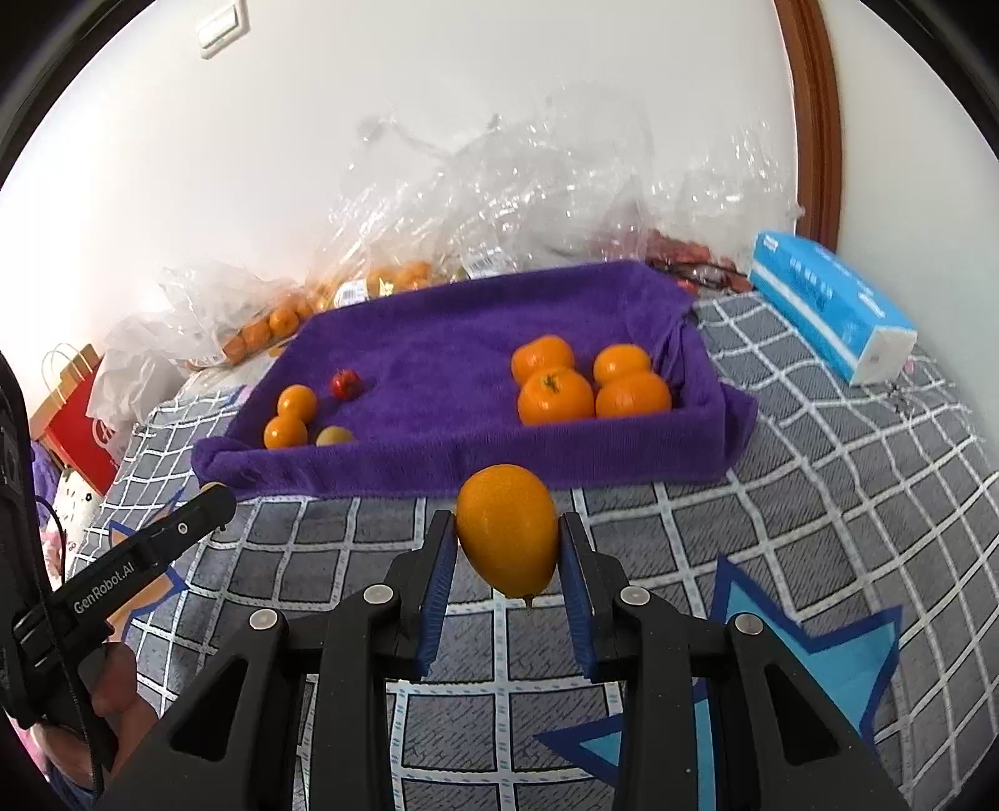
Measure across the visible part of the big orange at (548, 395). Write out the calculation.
Physical size: about 4.0 cm
Edges: (517, 399), (592, 391)
Apparent size = sqrt((592 - 517)^2 + (399 - 391)^2) = 75 px
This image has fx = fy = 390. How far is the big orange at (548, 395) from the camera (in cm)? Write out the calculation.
Depth = focal length * physical size / apparent size = 390 * 4.0 / 75 = 20.8 cm
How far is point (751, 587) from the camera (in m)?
0.13
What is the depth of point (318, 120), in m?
0.33
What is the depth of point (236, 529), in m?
0.21
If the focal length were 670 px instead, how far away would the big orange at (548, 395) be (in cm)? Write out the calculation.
Depth = focal length * physical size / apparent size = 670 * 4.0 / 75 = 35.7 cm
